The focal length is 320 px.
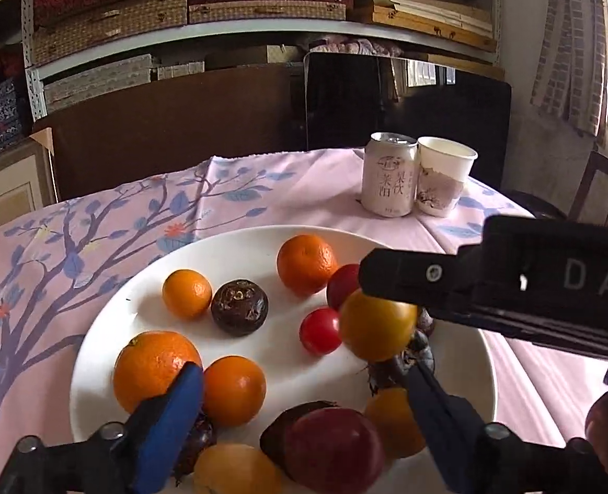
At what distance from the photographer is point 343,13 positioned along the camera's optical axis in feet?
3.00

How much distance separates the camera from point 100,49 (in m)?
0.73

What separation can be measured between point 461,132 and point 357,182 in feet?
3.27

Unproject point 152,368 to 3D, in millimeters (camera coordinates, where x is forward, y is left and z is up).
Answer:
(120, 65, -51)

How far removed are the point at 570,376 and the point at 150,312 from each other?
32.9cm

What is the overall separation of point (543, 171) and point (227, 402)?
1.56 m

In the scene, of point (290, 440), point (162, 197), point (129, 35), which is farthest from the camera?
point (129, 35)

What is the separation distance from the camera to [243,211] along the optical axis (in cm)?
37.1

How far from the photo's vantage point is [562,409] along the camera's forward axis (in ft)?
0.49

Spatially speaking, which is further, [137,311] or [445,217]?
[445,217]

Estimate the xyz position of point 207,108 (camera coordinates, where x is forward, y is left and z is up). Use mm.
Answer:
(945, 307, 454)

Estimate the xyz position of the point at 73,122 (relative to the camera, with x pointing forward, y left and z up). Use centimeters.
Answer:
(79.9, 74.6, 43.6)

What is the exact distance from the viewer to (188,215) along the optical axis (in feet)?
1.19

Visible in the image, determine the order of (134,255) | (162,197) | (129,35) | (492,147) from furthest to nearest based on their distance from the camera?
(492,147) → (129,35) → (162,197) → (134,255)

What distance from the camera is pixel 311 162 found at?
0.50 m

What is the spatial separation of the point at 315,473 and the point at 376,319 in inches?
2.72

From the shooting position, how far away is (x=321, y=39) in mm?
1018

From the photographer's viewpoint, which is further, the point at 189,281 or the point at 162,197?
the point at 162,197

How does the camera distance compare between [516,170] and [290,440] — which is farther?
[516,170]

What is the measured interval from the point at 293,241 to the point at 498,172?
143.0 cm

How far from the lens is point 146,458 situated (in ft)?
0.20

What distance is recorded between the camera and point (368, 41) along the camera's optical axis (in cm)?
106.7

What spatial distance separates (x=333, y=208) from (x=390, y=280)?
0.28m
